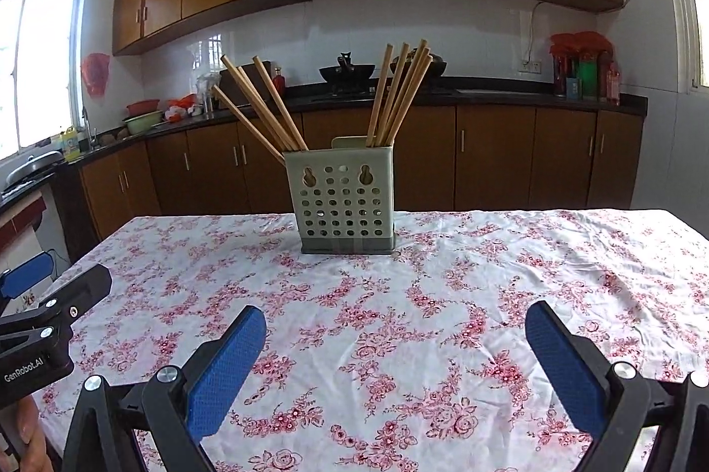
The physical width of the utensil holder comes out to 0.128 m.
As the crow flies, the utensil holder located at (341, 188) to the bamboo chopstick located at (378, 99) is 0.120 m.
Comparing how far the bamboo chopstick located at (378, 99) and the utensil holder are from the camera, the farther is the utensil holder.
